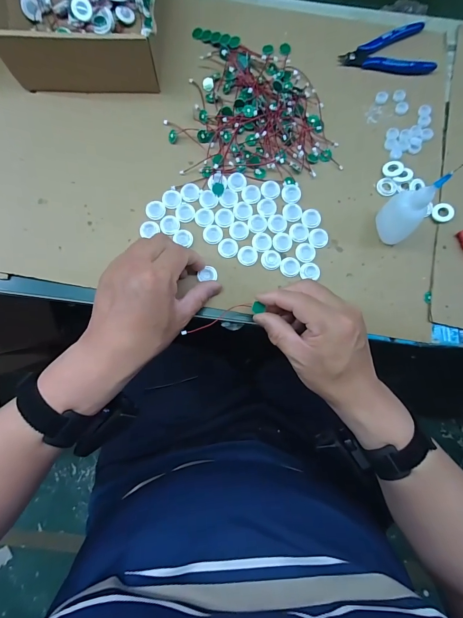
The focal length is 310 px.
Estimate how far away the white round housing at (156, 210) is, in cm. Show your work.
Edge pixels: (145, 210), (165, 210)
True size ≈ 2.4 cm
Size in the image = 165 - 145 = 20 px
Depth = focal length · true size / size in the image = 310 · 2.4 / 20 = 37.2 cm
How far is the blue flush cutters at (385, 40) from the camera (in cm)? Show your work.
Edge pixels: (338, 56), (421, 31)
True size ≈ 11.0 cm
Size in the image = √((421 - 338)² + (56 - 31)²) = 87 px
Depth = focal length · true size / size in the image = 310 · 11.0 / 87 = 39.2 cm
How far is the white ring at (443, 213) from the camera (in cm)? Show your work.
Edge pixels: (431, 213), (455, 213)
True size ≈ 2.8 cm
Size in the image = 455 - 431 = 24 px
Depth = focal length · true size / size in the image = 310 · 2.8 / 24 = 36.2 cm
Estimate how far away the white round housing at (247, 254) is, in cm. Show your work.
Edge pixels: (236, 257), (258, 257)
True size ≈ 2.5 cm
Size in the image = 258 - 236 = 22 px
Depth = focal length · true size / size in the image = 310 · 2.5 / 22 = 35.2 cm
